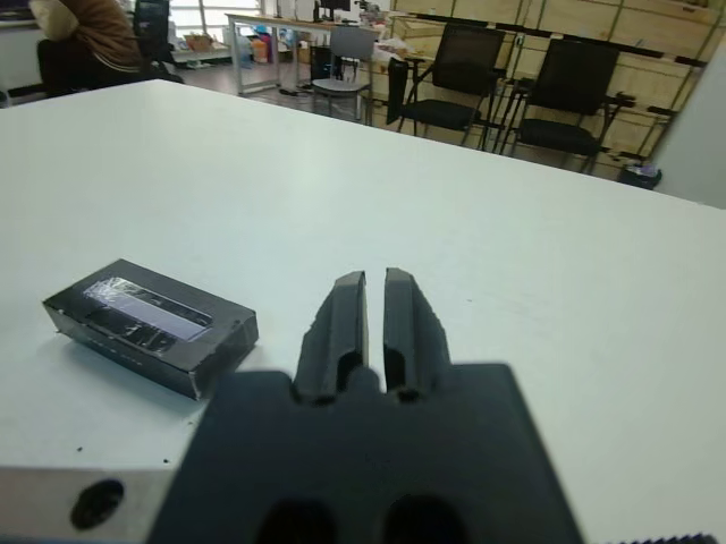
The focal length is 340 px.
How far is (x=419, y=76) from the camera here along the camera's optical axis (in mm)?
2345

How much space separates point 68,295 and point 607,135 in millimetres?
2831

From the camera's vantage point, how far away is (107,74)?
190.4cm

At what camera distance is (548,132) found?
2016 mm

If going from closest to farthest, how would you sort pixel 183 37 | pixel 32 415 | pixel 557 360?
pixel 32 415
pixel 557 360
pixel 183 37

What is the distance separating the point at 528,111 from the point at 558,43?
1.292 ft

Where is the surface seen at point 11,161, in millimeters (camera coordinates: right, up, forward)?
(-471, 168, 417)

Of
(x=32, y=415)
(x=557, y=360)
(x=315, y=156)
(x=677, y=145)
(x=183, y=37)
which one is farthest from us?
(x=183, y=37)

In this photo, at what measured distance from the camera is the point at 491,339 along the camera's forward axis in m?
0.25

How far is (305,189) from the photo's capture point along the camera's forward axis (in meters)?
0.42

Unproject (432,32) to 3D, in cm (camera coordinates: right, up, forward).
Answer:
(41.6, 184.8, 238.9)

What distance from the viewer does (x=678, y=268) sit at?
1.174ft

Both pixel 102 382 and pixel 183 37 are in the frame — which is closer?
pixel 102 382

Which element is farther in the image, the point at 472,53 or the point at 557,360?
the point at 472,53

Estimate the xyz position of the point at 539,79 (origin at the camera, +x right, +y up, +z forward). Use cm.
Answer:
(104.5, 133.8, 211.9)

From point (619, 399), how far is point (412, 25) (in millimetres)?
2995

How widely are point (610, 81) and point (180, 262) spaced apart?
103.98 inches

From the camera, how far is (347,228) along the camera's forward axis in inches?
14.12

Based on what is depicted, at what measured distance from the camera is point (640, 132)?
2110 millimetres

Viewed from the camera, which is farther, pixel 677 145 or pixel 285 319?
pixel 677 145

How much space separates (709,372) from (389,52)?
2.78m

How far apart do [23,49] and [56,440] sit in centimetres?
384.9

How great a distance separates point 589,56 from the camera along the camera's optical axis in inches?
77.47
